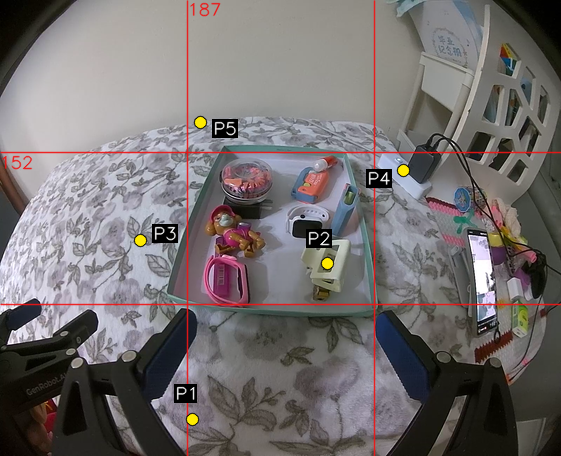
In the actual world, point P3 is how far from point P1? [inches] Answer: 10.2 inches.
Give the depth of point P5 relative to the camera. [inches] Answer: 19.3 inches.
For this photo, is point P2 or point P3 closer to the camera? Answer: Point P2.
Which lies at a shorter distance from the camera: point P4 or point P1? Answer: Point P1.
